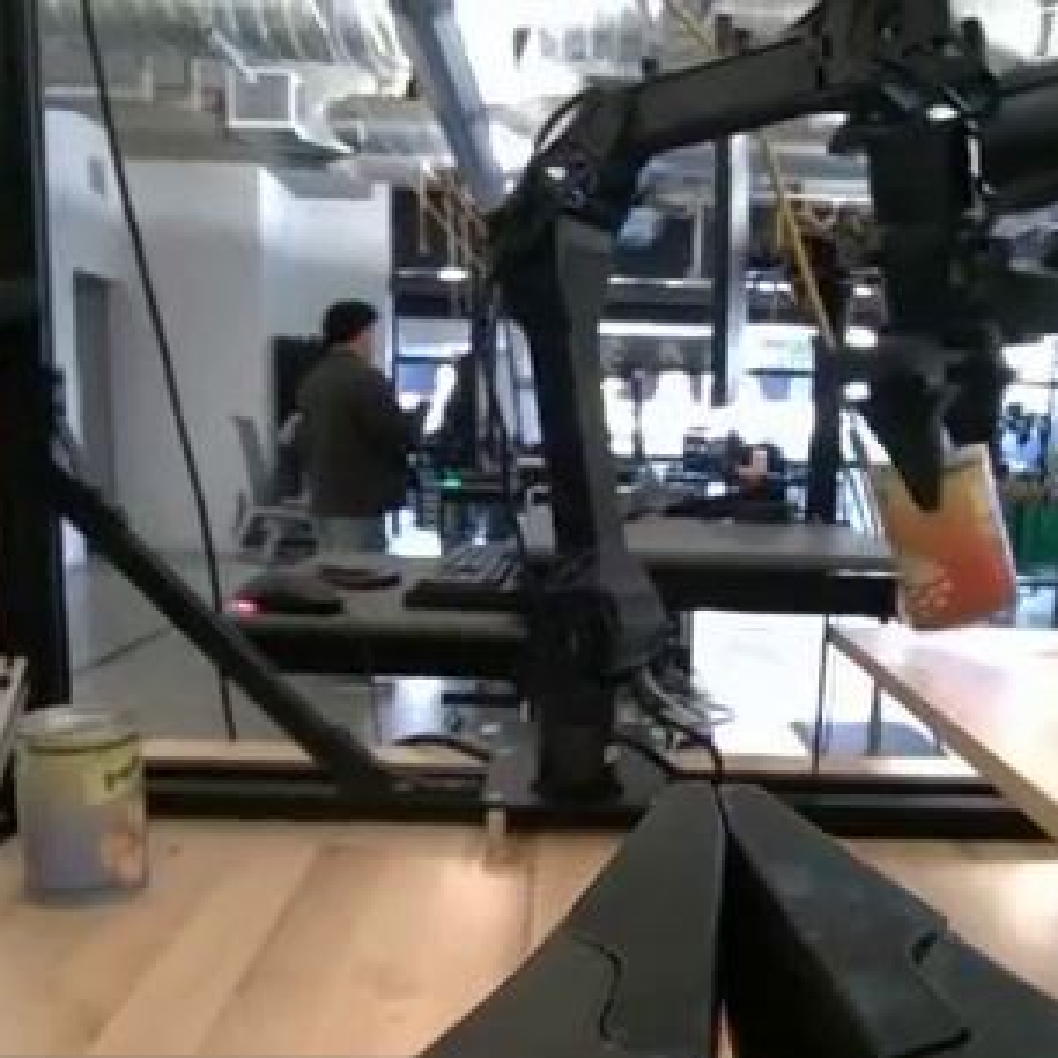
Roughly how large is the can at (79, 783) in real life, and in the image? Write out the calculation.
Real size: about 10.2 cm
Edges: (74, 710), (87, 897)
Size in the image = sqrt((87 - 74)^2 + (897 - 710)^2) = 187 px
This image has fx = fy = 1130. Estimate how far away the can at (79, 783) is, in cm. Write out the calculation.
Distance from the camera = focal length * real size / size in the image = 1130 * 10.2 / 187 = 61.6 cm
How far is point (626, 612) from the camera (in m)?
0.75
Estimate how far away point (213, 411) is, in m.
4.92
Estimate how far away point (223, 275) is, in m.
4.84
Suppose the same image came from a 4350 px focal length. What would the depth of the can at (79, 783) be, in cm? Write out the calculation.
Distance from the camera = focal length * real size / size in the image = 4350 * 10.2 / 187 = 237.3 cm
